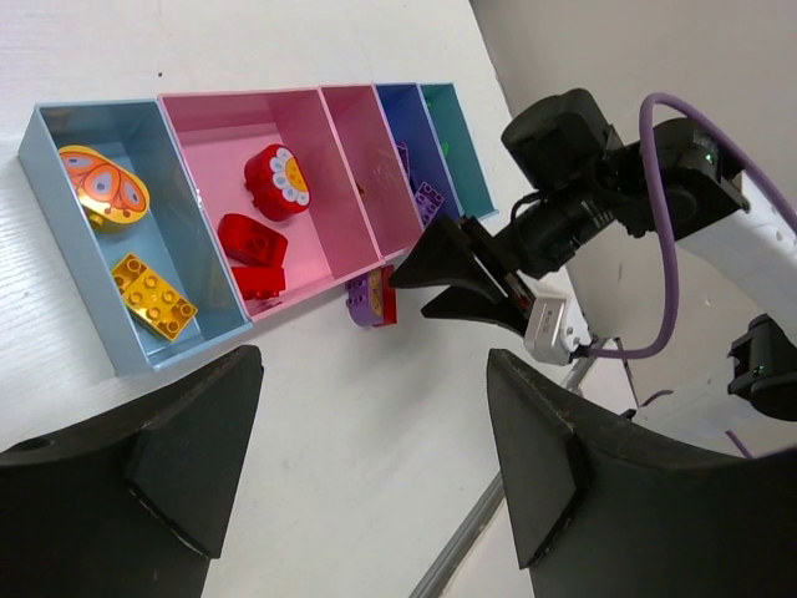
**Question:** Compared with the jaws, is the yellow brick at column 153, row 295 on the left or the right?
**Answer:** left

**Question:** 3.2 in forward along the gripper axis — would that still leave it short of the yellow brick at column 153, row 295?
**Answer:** yes

